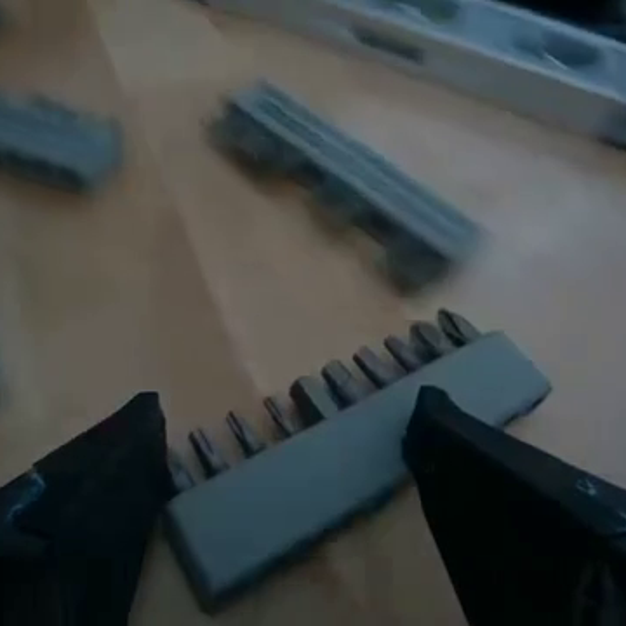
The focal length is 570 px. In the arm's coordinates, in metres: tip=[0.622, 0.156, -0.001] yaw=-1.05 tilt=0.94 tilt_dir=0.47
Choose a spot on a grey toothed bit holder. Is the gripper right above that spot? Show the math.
Grey toothed bit holder: at (355, 442)
Where the gripper would land: (282, 429)
Offset right in the image ≈ 0.013 m
Offset up in the image ≈ -0.005 m
Image right, in the arm's axes = (cos(yaw), sin(yaw)) = (cos(-1.05), sin(-1.05)) = (0.498, -0.867)
Image up, in the arm's axes = (-sin(yaw), cos(yaw)) = (0.867, 0.498)
Move = offset right · image right + offset up · image up = 0.013 · (0.498, -0.867) + (-0.005) · (0.867, 0.498) = (0.002, -0.014) m
Goal = tip + move = (0.622, 0.156) + (0.002, -0.014) = (0.624, 0.142) m
Length of the move = √(0.002² + (-0.014)²) = 0.014 m
Lined up (within 0.02 m)? 0.014 < 0.02, so yes
